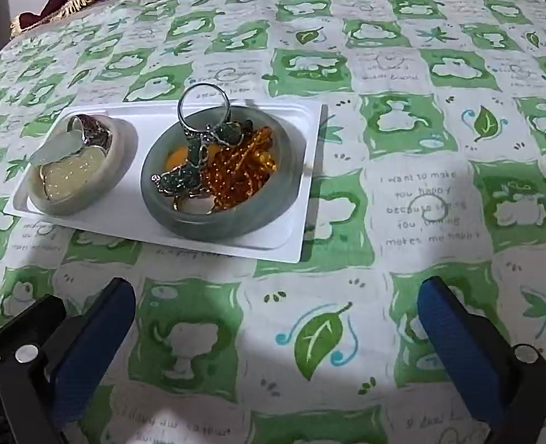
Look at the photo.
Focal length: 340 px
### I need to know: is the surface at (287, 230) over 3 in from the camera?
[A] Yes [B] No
A

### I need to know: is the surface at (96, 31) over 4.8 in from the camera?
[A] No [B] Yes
B

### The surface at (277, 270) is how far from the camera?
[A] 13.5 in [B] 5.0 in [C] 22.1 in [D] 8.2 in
B

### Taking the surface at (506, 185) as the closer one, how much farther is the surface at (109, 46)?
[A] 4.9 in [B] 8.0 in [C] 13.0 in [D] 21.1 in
A

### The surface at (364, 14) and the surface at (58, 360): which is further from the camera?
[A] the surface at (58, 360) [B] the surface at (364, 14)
B

